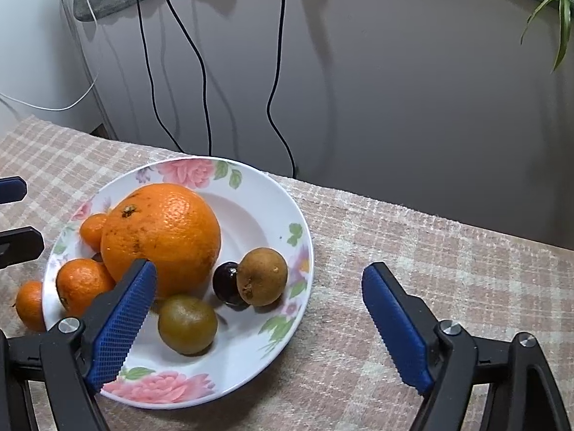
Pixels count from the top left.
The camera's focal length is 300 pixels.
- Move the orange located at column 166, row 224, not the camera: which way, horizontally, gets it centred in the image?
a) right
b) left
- a
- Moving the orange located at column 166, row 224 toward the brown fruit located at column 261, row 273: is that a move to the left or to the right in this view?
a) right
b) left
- a
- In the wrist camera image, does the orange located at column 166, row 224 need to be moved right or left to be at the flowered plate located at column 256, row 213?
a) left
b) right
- b
